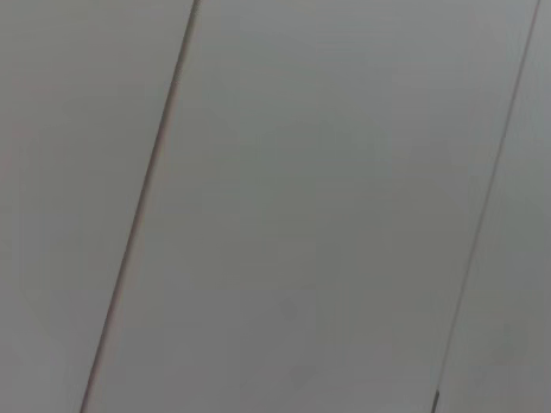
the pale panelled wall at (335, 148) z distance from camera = 20 in
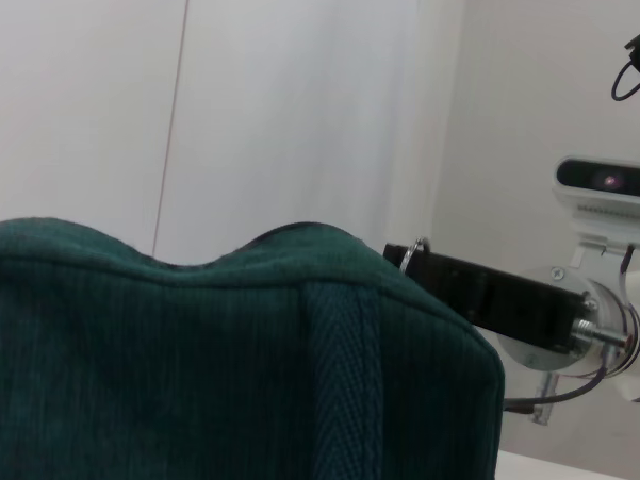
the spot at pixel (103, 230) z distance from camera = 23 in
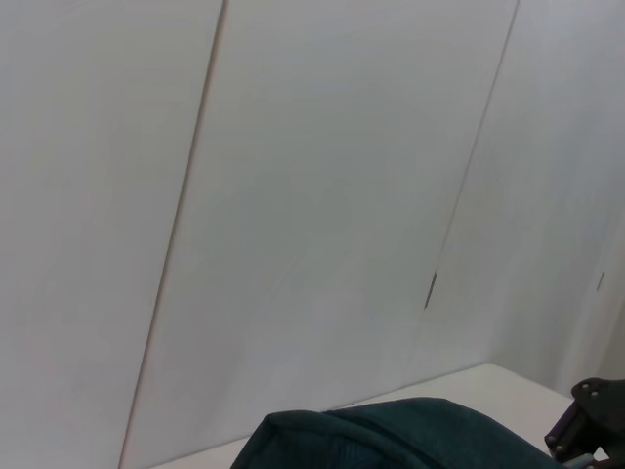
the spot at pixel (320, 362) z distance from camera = 22 in
